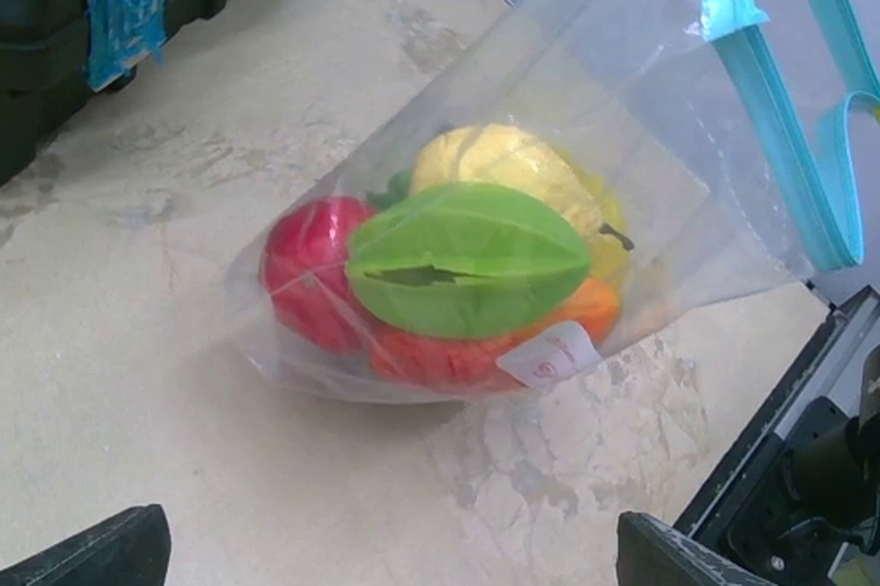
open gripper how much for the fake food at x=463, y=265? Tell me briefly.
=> Width-wise, the fake food at x=463, y=265 comes in at 6.2 cm.
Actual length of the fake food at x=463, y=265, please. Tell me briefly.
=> Measured end to end, the fake food at x=463, y=265 is approximately 9.7 cm.
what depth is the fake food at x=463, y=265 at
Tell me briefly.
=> Looking through the camera, the fake food at x=463, y=265 is about 29.1 cm away.
